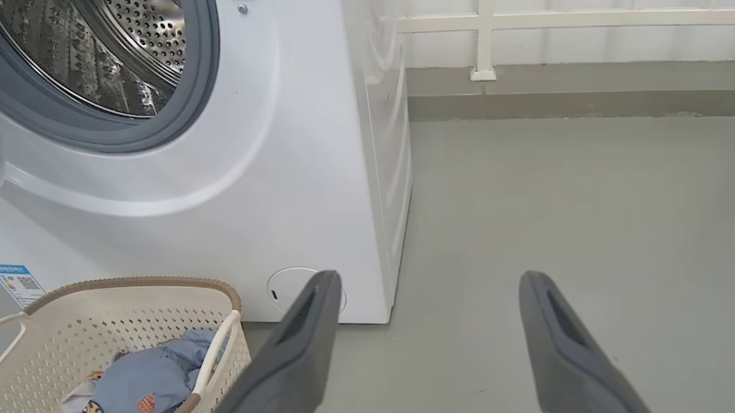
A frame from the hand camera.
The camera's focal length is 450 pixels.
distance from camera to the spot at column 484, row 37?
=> Approximately 1.155 m.
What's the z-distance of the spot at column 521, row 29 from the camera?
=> About 1.211 m from the camera.
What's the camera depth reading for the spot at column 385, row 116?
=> Close to 0.598 m.
